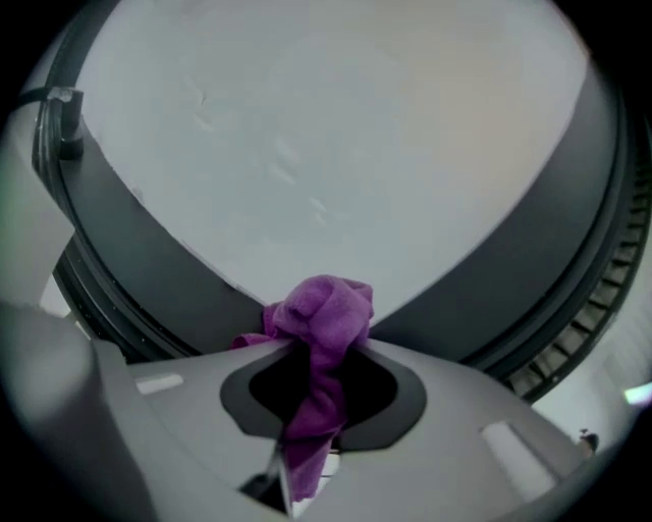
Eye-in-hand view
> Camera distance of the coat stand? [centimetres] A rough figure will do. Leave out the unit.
coat stand not visible
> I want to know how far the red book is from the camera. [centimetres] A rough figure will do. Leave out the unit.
not in this picture
